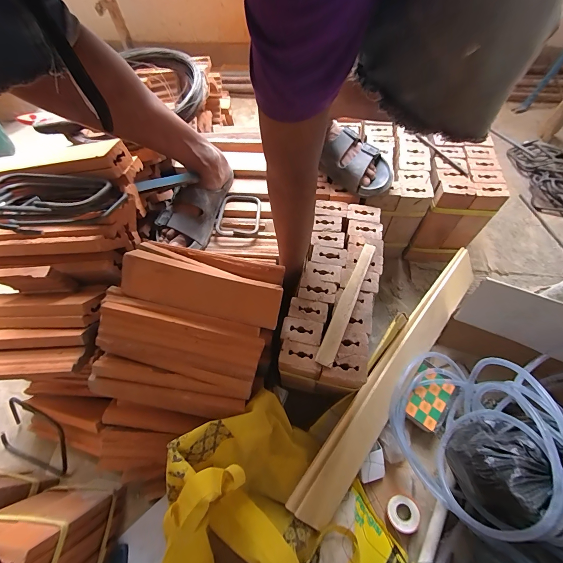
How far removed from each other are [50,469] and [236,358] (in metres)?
0.489

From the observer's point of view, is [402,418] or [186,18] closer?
[402,418]

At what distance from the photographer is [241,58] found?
1254mm

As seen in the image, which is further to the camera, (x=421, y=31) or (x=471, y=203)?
(x=471, y=203)

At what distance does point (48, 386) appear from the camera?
56.6 centimetres

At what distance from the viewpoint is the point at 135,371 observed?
43.5 centimetres

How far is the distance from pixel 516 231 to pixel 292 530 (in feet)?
2.952

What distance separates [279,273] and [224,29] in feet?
4.234

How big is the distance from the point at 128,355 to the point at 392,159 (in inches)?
25.40

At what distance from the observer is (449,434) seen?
1.599 feet

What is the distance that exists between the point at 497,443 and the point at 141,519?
23.94 inches

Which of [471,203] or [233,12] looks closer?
[471,203]

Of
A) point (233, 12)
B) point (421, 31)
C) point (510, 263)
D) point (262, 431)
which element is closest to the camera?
point (421, 31)

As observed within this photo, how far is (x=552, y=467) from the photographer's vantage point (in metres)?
0.363

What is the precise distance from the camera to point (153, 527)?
530 millimetres

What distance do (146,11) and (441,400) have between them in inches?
66.03

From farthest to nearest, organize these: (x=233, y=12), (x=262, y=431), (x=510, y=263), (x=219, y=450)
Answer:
(x=233, y=12) → (x=510, y=263) → (x=262, y=431) → (x=219, y=450)

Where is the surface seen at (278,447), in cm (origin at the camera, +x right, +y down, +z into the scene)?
(-0.6, 28.4, 49.7)

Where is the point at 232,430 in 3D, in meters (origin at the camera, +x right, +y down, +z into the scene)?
(-0.075, 0.225, 0.439)

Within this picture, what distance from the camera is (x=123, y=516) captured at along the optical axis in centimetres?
53.8

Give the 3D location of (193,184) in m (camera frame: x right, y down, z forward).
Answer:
(-0.166, -0.183, 0.552)

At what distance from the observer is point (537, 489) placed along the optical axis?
353mm

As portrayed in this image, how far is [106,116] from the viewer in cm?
24.8
